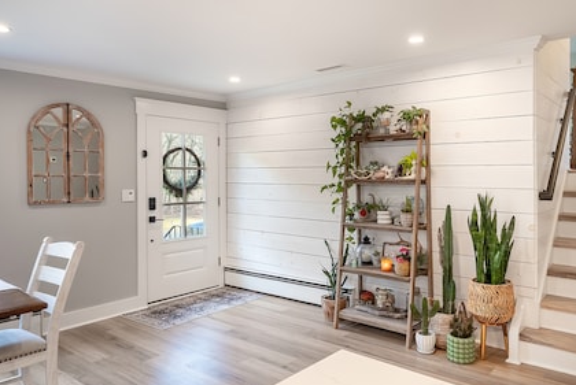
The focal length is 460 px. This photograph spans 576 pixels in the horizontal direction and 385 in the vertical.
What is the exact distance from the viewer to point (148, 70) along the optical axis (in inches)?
167

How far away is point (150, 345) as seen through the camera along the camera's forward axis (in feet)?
12.2

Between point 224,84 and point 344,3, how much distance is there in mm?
2406

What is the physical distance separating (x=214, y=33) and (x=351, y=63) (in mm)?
1275

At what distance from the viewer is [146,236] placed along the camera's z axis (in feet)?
15.8

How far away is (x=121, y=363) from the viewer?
11.1ft

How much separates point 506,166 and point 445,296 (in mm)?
1087

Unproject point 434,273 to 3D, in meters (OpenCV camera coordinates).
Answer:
(1.21, 0.67, 3.70)

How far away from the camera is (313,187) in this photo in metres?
4.64

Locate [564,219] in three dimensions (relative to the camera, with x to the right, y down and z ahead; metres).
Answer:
(2.38, 0.24, 3.79)

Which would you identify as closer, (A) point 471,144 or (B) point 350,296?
(A) point 471,144

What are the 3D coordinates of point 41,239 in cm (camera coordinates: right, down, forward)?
(-209, 40, 412)

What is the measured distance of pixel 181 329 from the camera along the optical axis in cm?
408

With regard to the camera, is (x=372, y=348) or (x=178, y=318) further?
(x=178, y=318)

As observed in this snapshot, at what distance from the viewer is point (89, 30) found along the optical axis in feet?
10.4

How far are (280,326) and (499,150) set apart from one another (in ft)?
7.72

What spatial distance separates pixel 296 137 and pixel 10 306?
3.05 metres

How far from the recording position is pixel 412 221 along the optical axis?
3648 mm

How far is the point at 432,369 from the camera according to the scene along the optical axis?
3106 mm

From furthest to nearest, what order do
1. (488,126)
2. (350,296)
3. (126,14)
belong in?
(350,296)
(488,126)
(126,14)

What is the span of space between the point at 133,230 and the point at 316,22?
2865 millimetres

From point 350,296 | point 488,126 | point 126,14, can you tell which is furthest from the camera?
point 350,296

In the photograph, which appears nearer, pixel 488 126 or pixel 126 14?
pixel 126 14
